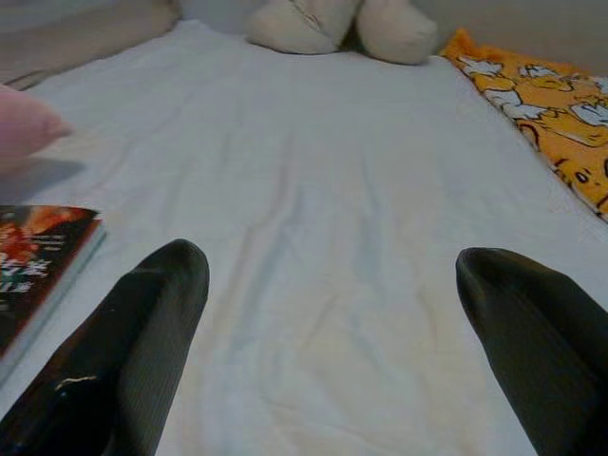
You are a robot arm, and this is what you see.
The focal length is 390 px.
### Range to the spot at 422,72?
89.7 cm

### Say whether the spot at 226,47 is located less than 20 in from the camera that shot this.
no

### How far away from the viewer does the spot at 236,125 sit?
54.3 cm

